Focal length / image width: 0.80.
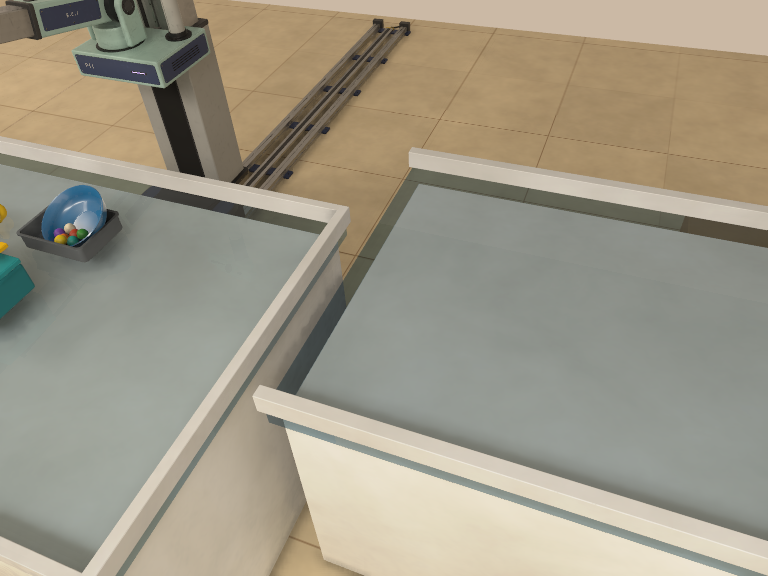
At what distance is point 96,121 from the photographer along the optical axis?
3.634m

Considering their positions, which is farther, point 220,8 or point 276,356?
point 220,8

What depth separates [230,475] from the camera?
1.373 metres

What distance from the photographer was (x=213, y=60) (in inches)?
93.25

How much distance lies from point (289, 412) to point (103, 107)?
3.288 metres

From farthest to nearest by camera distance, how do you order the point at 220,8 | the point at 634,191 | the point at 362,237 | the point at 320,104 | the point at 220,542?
the point at 220,8
the point at 320,104
the point at 362,237
the point at 634,191
the point at 220,542

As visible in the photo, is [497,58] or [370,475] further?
[497,58]

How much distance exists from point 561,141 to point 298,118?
1.466 meters

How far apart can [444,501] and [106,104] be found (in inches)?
137.21

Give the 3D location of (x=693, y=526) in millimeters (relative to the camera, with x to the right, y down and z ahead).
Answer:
(479, 369, 956)

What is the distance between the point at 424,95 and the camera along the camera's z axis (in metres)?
3.664

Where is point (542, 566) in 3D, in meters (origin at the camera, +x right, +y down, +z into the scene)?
(0.327, 0.575, 1.276)

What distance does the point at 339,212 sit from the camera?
1579 millimetres

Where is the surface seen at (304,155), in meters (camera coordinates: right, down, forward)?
(-0.420, -0.699, 3.264)

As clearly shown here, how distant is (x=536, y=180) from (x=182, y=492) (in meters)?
1.145

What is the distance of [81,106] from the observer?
3776mm

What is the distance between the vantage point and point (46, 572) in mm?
965

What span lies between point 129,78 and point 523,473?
5.877 ft

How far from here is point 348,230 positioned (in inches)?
110.36

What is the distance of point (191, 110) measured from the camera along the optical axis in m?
2.371

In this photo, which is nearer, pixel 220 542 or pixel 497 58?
pixel 220 542

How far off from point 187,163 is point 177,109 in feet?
0.837

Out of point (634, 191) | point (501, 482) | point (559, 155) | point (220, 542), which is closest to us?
point (501, 482)
